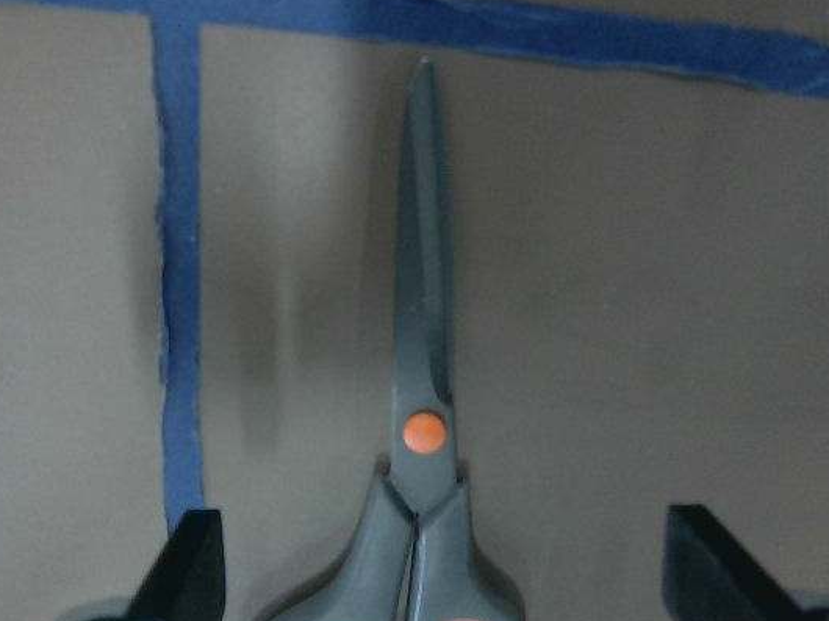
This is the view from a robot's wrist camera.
<question>To pick up the orange pivot, how wide is it across? Tell me briefly.</question>
<answer>The orange pivot measures 10 millimeters across.</answer>
<question>Not the pixel distance, the real one: how far is the scissors at x=415, y=529 from the orange pivot at x=426, y=432? Answer in a sentence.</question>
<answer>In the real scene, the scissors at x=415, y=529 and the orange pivot at x=426, y=432 are separated by 30 millimeters, point to point.</answer>
<question>Depth reading at the orange pivot? Answer in a sentence.</question>
<answer>From where the picture was taken, the orange pivot is about 171 millimeters away.</answer>
